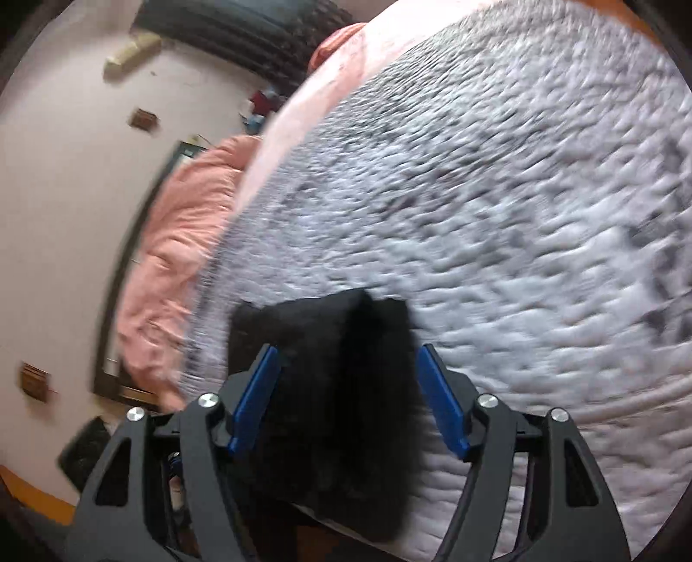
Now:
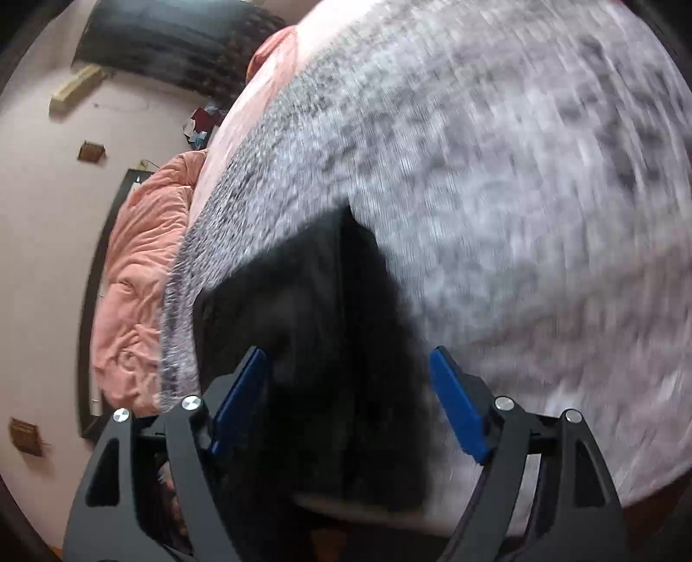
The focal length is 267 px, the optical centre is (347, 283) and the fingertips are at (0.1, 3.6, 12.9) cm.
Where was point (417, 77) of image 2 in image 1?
[489, 138]
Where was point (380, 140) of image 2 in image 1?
[441, 200]
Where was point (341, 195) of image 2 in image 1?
[393, 248]
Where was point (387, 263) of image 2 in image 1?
[416, 332]
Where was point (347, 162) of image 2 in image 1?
[404, 213]
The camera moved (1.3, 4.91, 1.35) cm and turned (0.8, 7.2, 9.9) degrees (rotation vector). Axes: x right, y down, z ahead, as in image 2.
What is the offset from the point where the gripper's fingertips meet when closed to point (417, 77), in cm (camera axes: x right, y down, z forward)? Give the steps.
Same point in image 1: (489, 138)
Lens distortion: too large to triangulate
Depth ≈ 19.9 cm
Right of the camera ≈ 6.9 cm
Down from the camera ≈ -20.4 cm
From the fingertips = (right, down, depth) - fingertips = (6.9, -20.4, 19.9) - (0.1, 3.6, 12.9) = (6.8, -24.0, 7.0) cm
Between the fingers? no
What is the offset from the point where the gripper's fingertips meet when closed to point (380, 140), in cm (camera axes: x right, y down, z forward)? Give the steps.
Same point in image 1: (441, 200)
Lens distortion: too large to triangulate
Depth ≈ 22.2 cm
Right of the camera ≈ 3.0 cm
Down from the camera ≈ -13.3 cm
From the fingertips = (right, down, depth) - fingertips = (3.0, -13.3, 22.2) - (0.1, 3.6, 12.9) = (2.9, -16.9, 9.3) cm
Between the fingers? no
